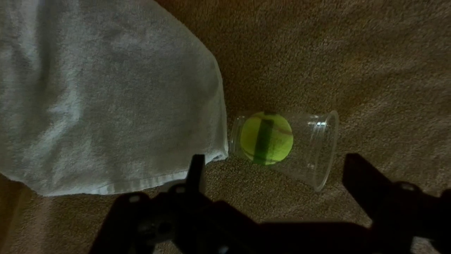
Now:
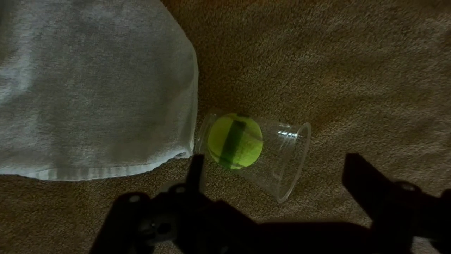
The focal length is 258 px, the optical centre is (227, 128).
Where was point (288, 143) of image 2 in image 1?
[318, 132]
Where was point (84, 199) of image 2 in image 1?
hidden
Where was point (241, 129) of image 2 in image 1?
[269, 127]
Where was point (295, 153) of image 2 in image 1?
[327, 140]
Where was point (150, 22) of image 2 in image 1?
[172, 41]
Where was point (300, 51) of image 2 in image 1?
[317, 40]
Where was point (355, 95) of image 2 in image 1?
[381, 73]
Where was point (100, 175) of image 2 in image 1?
[150, 185]
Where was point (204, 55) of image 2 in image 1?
[225, 61]
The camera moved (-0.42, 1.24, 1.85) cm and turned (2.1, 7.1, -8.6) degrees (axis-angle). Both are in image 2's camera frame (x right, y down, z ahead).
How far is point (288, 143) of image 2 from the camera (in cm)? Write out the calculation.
Same point in image 1: (318, 132)
Lens distortion: small
Corrected for the turn = (318, 132) rotated by (-2.1, -7.1, 8.6) degrees = (281, 152)
Parallax in y = 152 - 143 = 9 px, too small to triangulate
Estimated depth ≈ 33.7 cm
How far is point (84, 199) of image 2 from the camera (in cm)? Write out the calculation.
Same point in image 1: hidden, so can't triangulate
Estimated depth ≈ 33.1 cm
